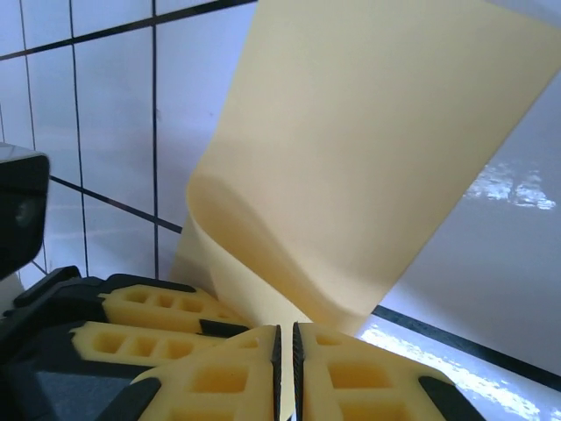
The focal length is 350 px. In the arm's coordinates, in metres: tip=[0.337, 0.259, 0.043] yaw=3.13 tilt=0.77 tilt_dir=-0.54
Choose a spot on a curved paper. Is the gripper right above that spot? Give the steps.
Curved paper: pixel (368, 149)
Spot straight below the gripper: (348, 306)
Error right in the image ~ 0.008 m
Error up in the image ~ 0.052 m
Image right, in the arm's axes = (cos(yaw), sin(yaw)) = (cos(3.13), sin(3.13)) = (-1.000, 0.012)
Image up, in the arm's axes = (-sin(yaw), cos(yaw)) = (-0.012, -1.000)
Move = error right * image right + error up * image up = 0.008 * (-1.000, 0.012) + 0.052 * (-0.012, -1.000) = (-0.009, -0.052) m
New position = tip + move = (0.337, 0.259) + (-0.009, -0.052) = (0.328, 0.207) m
Distance to move = sqrt((-0.009)**2 + (-0.052)**2) = 0.053 m
Lined up (within 0.02 m)? 0.053 >= 0.02, so no
